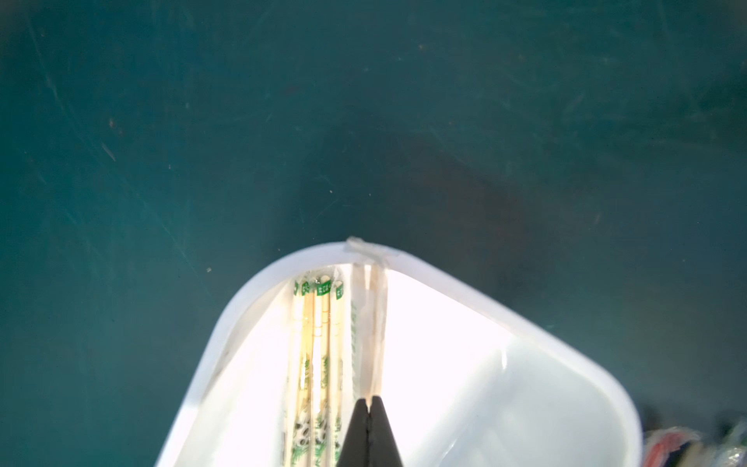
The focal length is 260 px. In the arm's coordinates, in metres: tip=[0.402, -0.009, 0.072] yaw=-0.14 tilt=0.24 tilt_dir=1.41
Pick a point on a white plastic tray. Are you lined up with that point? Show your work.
White plastic tray: pixel (494, 396)
Where the gripper would land: (369, 329)
Offset right in the image ~ 0.070 m
Offset up in the image ~ -0.041 m
Image right, in the arm's axes = (cos(yaw), sin(yaw)) = (cos(-0.14), sin(-0.14)) = (0.990, -0.140)
Image up, in the arm's axes = (-sin(yaw), cos(yaw)) = (0.140, 0.990)
Move = offset right * image right + offset up * image up = 0.070 * (0.990, -0.140) + (-0.041) * (0.140, 0.990) = (0.064, -0.050) m
Target = tip + move = (0.402, -0.009) + (0.064, -0.050) = (0.466, -0.059) m
Length of the move = sqrt(0.064**2 + (-0.050)**2) = 0.081 m
Lined up (within 0.02 m)? 0.081 >= 0.02, so no
